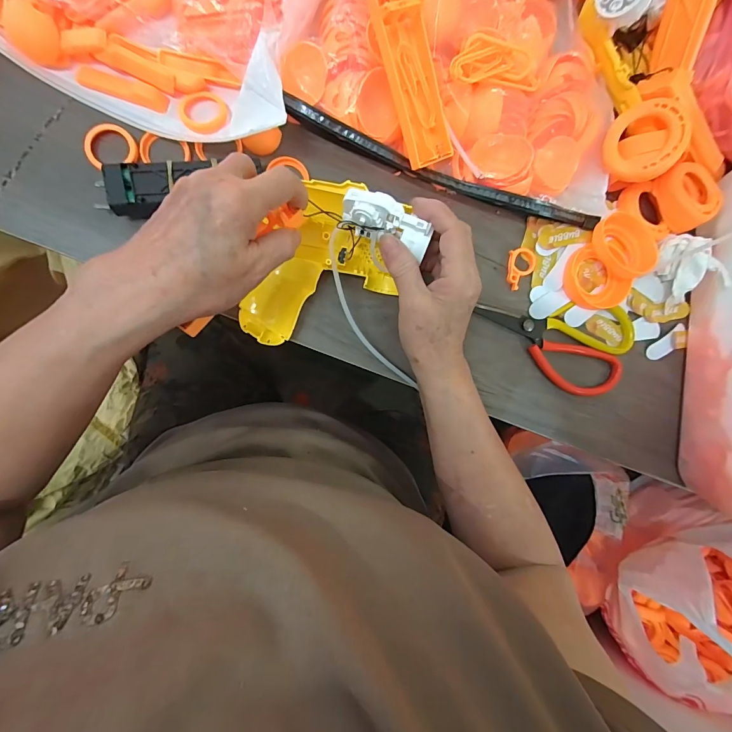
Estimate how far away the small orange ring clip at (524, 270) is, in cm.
33.2
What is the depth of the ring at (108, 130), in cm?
27.5
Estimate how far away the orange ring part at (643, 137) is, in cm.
30.1
